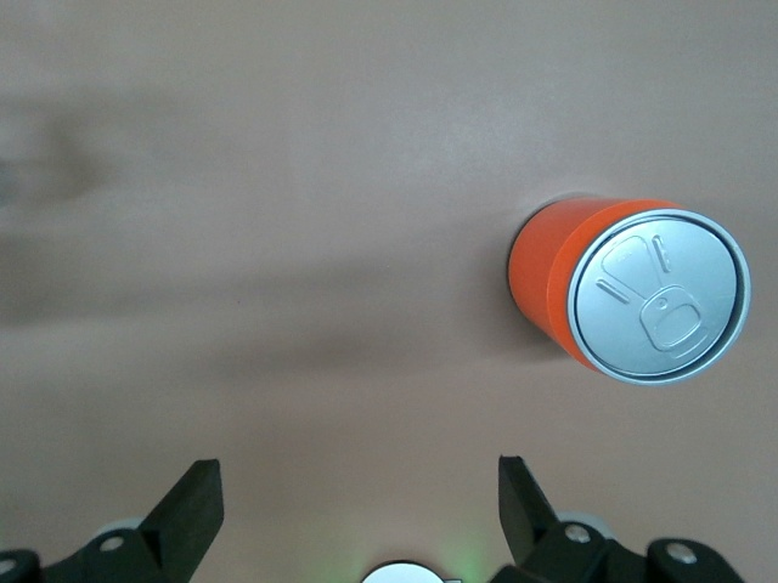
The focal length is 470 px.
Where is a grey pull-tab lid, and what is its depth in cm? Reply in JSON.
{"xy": [660, 288], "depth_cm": 42.3}
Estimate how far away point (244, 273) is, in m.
0.63
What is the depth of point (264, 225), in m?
0.61
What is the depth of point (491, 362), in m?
0.65
